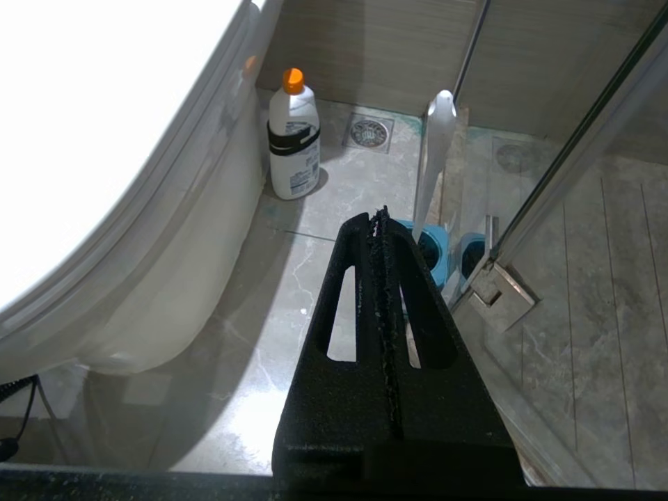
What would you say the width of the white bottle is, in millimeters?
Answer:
85
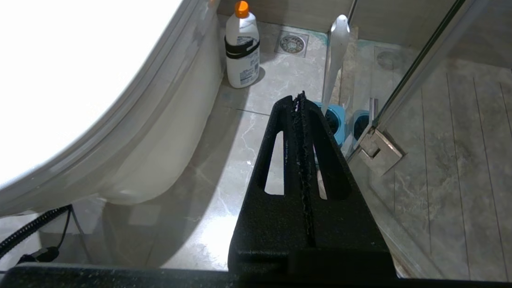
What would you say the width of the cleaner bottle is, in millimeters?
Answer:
84
